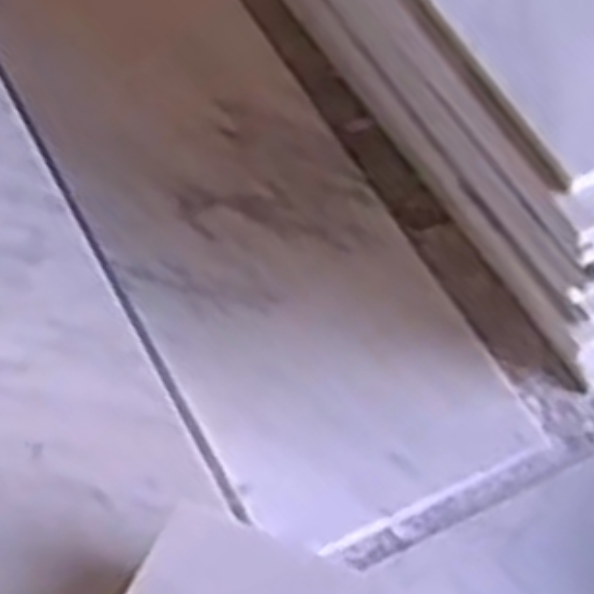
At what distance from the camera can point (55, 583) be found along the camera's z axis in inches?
26.12

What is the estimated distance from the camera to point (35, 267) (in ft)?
2.498

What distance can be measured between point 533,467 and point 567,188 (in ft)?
0.525

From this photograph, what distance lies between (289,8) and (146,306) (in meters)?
0.237

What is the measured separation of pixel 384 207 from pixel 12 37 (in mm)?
248

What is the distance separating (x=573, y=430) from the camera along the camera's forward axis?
0.769 metres

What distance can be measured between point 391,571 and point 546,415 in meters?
0.119

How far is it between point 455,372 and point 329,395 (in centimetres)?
6.6

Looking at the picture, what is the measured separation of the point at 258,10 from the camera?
941 millimetres

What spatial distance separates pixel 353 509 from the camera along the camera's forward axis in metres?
0.745

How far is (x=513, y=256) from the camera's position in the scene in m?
0.780

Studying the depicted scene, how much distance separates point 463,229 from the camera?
0.829 m

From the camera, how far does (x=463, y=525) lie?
73.6cm

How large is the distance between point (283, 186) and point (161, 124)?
84mm

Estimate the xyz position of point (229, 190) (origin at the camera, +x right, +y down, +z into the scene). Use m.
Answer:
(-0.038, -0.060, 0.848)

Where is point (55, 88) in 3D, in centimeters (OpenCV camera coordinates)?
(-14.1, -12.2, 87.9)

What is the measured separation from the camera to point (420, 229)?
853 millimetres

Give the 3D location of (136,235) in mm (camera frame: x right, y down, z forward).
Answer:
(-88, -34, 831)
